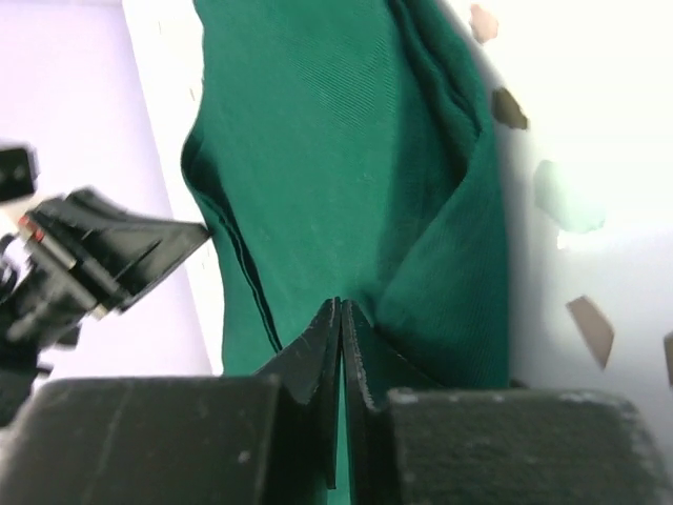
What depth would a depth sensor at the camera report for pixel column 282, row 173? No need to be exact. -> ~19cm
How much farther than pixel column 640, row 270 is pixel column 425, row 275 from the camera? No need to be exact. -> ~3cm
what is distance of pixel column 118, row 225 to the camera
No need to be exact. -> ~32cm
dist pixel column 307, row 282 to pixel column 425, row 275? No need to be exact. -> ~10cm
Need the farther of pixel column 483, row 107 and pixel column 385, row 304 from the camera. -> pixel column 385, row 304
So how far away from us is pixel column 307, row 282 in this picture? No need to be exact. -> ~19cm
